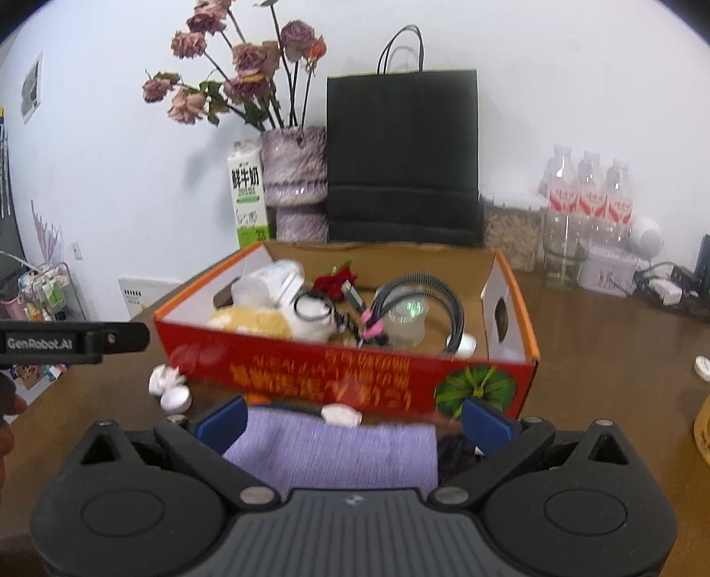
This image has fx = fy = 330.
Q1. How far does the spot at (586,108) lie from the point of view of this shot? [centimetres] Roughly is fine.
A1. approximately 40 centimeters

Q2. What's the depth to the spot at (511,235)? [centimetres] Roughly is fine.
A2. approximately 48 centimeters

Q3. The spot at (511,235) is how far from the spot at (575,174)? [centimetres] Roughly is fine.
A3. approximately 18 centimeters

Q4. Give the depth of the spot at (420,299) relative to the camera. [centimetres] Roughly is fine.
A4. approximately 32 centimeters

